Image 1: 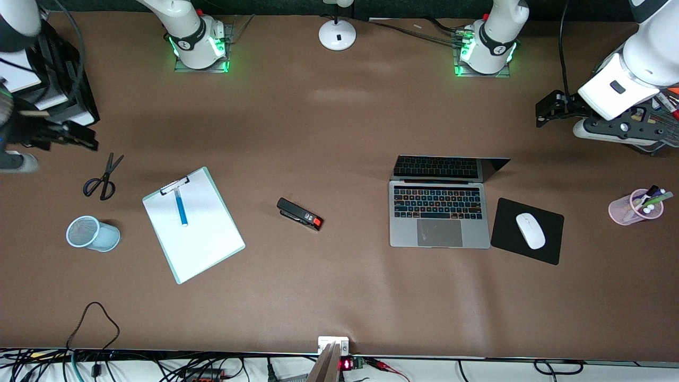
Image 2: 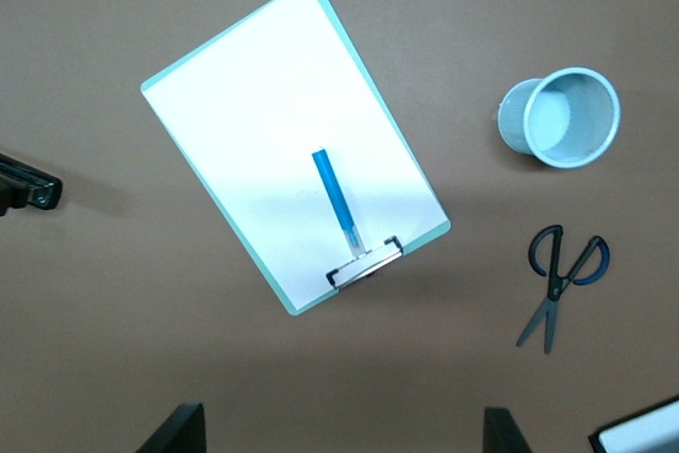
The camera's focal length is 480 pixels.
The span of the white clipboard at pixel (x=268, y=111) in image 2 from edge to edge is 0.22 m.
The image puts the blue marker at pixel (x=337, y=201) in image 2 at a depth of 0.53 m.
